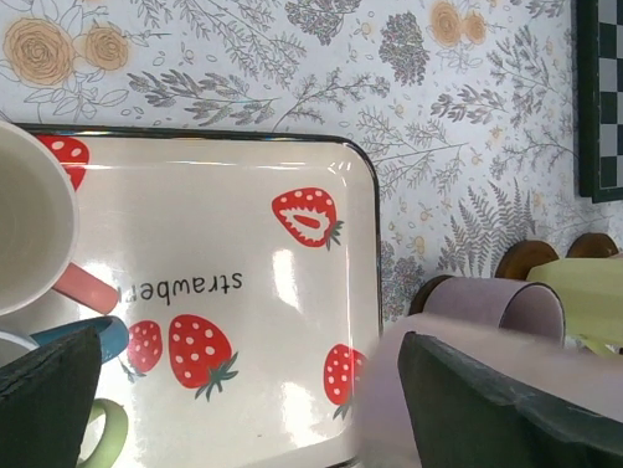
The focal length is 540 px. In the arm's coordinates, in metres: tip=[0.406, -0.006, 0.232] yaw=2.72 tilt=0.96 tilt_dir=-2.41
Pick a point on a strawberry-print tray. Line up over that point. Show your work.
Strawberry-print tray: at (231, 236)
Going straight down, the gripper lands at: (117, 312)
Error right in the picture ~ 0.105 m
Error up in the picture ~ 0.045 m
Picture right, in the arm's axes = (cos(yaw), sin(yaw)) = (cos(2.72), sin(2.72)) = (-0.912, 0.409)
Picture up, in the arm's axes = (-sin(yaw), cos(yaw)) = (-0.409, -0.912)
Move = error right * picture right + error up * picture up = 0.105 * (-0.912, 0.409) + 0.045 * (-0.409, -0.912) = (-0.114, 0.002) m
Goal = tip + move = (0.406, -0.006) + (-0.114, 0.002) = (0.292, -0.004) m
Distance to move = sqrt((-0.114)**2 + 0.002**2) = 0.114 m
Already lined up (within 0.02 m)? 0.114 >= 0.02, so no
